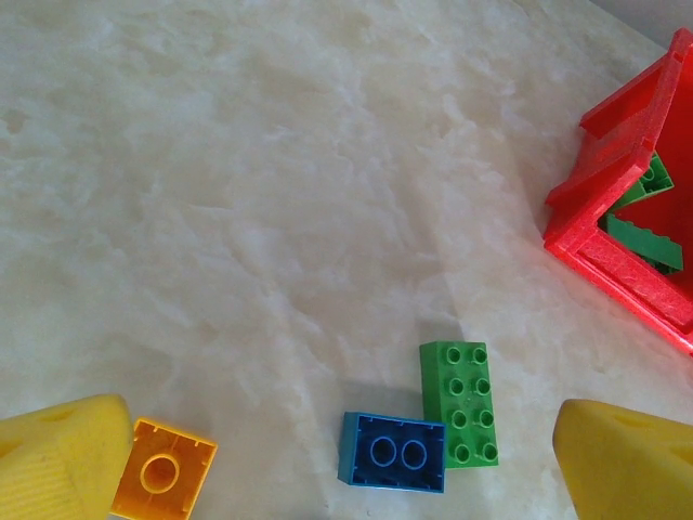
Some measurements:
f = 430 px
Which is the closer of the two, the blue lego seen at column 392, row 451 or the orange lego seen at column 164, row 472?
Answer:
orange lego
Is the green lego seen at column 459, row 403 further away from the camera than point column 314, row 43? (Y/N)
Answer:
N
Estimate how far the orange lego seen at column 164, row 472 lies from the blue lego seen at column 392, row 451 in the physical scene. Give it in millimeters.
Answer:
102
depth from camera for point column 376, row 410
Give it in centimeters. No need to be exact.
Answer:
23
